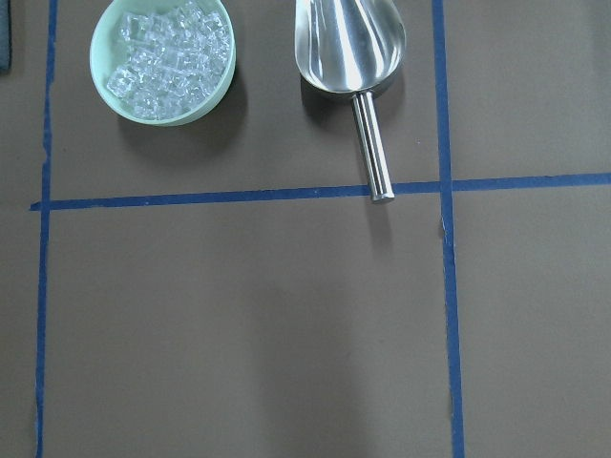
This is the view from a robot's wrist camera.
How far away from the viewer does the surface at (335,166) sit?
41.5 cm
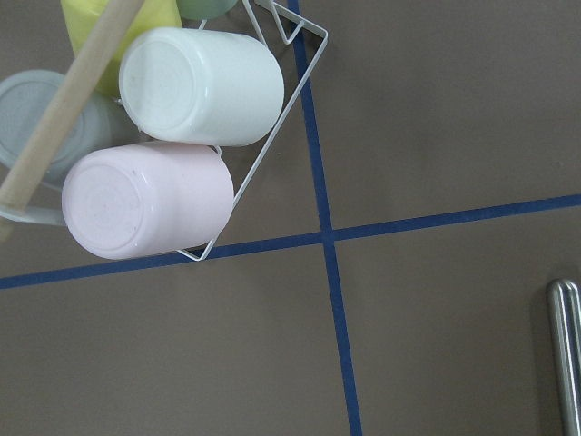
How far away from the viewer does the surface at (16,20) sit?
38.7 cm
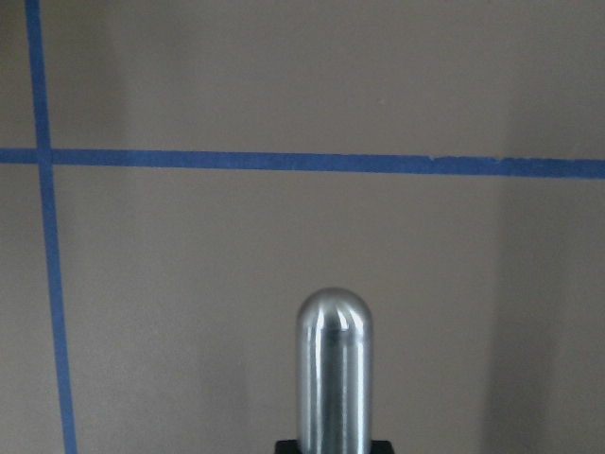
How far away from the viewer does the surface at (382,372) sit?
27.1 cm
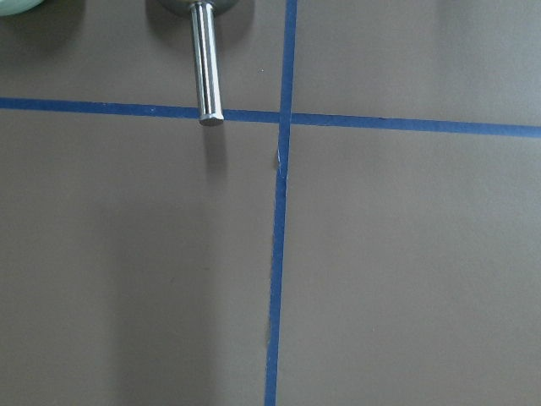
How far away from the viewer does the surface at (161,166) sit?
34.7 cm
